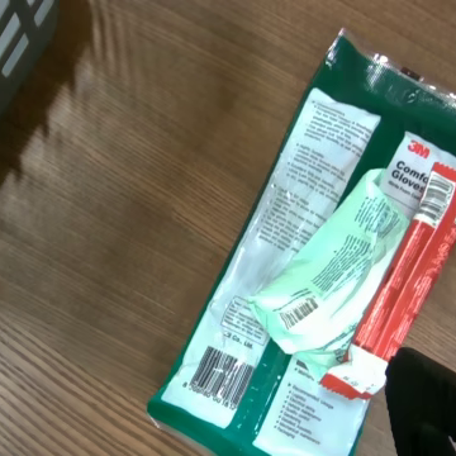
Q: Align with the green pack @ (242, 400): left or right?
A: The green pack @ (242, 400)? right.
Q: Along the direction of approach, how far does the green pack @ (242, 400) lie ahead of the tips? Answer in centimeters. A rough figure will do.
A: About 12 centimeters, forward only.
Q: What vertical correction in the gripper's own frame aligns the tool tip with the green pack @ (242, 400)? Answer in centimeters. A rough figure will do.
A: It's 15 centimeters down.
